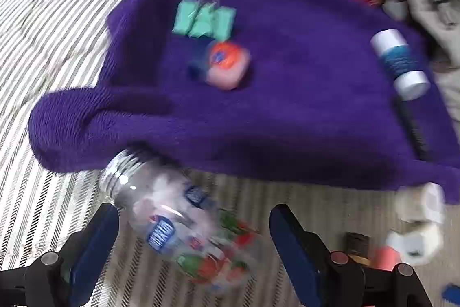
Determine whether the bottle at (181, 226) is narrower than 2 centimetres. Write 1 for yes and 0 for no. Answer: 0
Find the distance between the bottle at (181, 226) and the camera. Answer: Approximately 9.9 centimetres.
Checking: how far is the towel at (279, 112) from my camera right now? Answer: Approximately 16.6 centimetres.
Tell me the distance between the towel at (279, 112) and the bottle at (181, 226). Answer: Approximately 10.8 centimetres.
